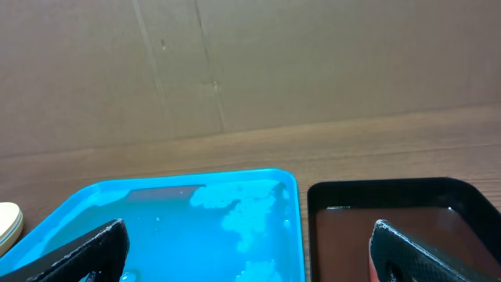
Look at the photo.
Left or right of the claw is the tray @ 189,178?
Left.
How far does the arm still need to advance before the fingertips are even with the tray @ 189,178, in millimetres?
Roughly 321 mm.
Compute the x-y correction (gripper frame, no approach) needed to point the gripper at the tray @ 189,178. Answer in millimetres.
110 mm to the left, then 185 mm down.
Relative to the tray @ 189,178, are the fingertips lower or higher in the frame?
Lower.
